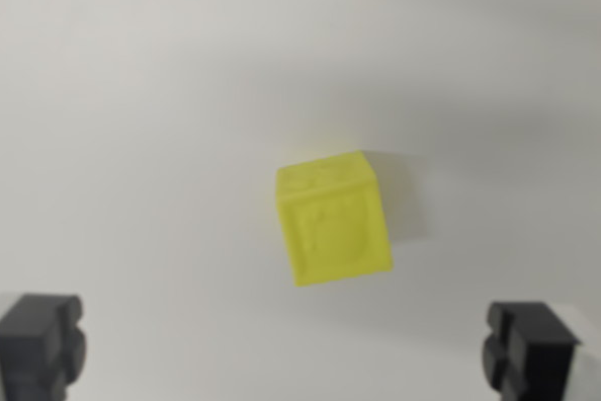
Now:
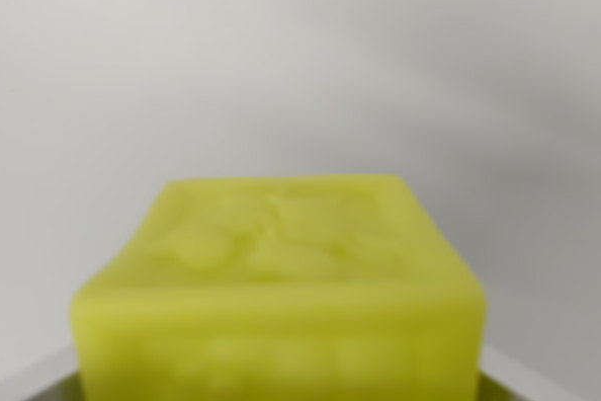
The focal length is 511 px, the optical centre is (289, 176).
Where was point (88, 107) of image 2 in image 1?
[136, 221]
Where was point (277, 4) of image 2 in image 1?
[295, 88]
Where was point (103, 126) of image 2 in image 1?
[154, 235]
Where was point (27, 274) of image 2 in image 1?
[112, 383]
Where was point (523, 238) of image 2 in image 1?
[587, 257]
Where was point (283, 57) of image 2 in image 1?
[311, 135]
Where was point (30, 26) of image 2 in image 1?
[68, 160]
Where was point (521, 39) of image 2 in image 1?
[545, 69]
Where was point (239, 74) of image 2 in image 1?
[272, 160]
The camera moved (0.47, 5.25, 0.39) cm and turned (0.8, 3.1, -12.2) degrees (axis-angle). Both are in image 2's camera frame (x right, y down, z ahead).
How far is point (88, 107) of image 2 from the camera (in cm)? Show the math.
In image 1: (136, 221)
Lens distortion: small
With the camera's turn undone = (136, 221) rotated by (-0.8, -3.1, 12.2) degrees = (98, 192)
Disparity in y = 192 - 107 = 85 px
Pixels from centre = 192 - 176 = 16 px
Depth = (focal length * move down - pixels from centre * move ahead) / disparity = (511 * 5.25 - 16 * 0.39) / 85 = (2682.75 - 6.24) / 85 = 2676.51 / 85 = 31.5 cm
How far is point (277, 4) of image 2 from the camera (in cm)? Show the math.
In image 1: (295, 88)
Lens distortion: small
With the camera's turn undone = (295, 88) rotated by (-0.8, -3.1, 12.2) degrees = (285, 96)
Disparity in y = 96 - 4 = 92 px
Pixels from centre = 96 - 176 = -80 px
Depth = (focal length * move down - pixels from centre * move ahead) / disparity = (511 * 5.25 - (-80) * 0.39) / 92 = (2682.75 - (-31.2)) / 92 = 2713.95 / 92 = 29.5 cm
